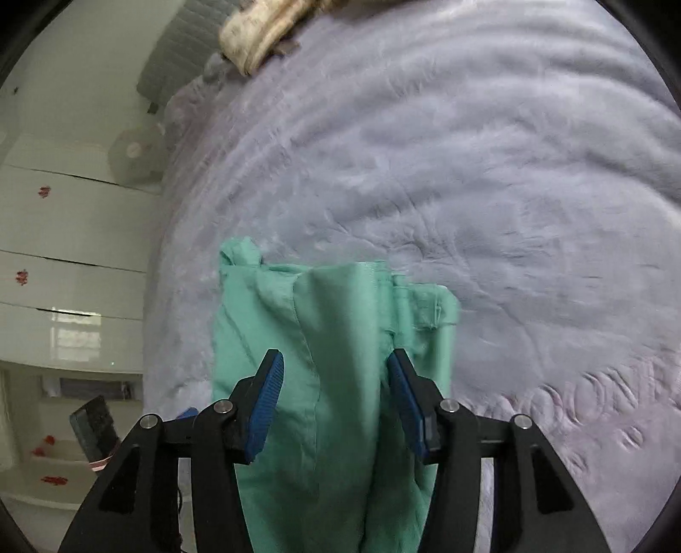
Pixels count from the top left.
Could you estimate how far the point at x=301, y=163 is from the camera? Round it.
Depth: 27 cm.
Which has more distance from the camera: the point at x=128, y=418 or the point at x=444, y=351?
The point at x=128, y=418, it's more distant.
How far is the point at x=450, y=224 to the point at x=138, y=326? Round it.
Close to 199 cm.
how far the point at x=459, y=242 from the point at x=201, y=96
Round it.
Just about 136 cm.
